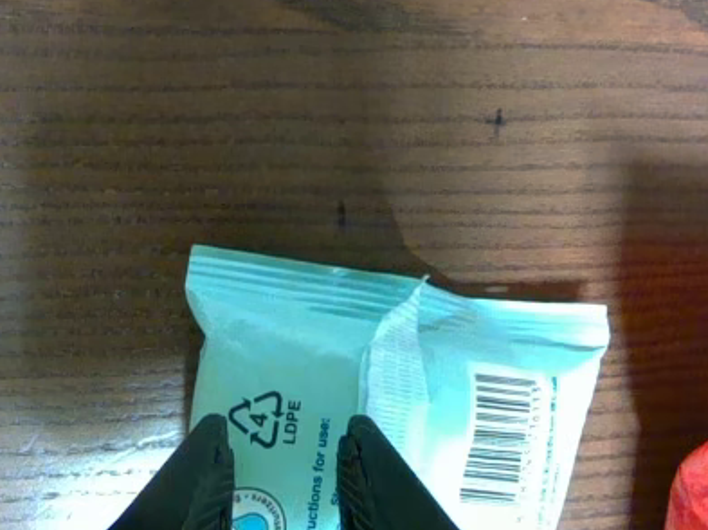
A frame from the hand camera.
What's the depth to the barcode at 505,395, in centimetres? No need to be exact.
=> Approximately 11 cm.
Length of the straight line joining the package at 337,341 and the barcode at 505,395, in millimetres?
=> 34 mm or so.
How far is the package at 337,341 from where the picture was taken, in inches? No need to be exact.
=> The package at 337,341 sits about 4 in away.
